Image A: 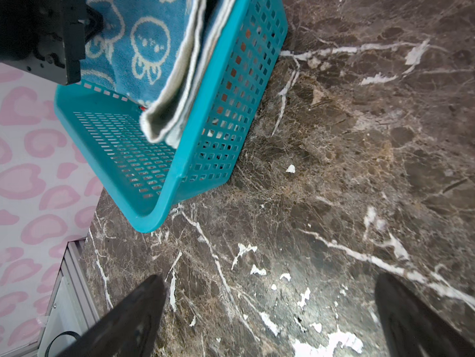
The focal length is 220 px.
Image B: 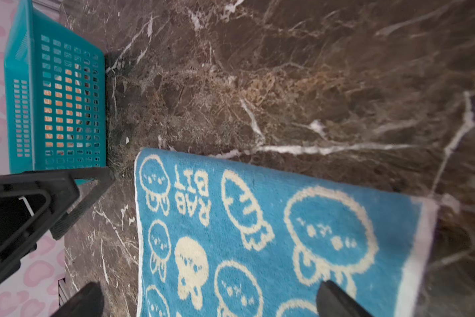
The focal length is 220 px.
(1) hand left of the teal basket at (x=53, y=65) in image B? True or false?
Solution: False
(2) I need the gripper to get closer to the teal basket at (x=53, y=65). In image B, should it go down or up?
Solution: Up
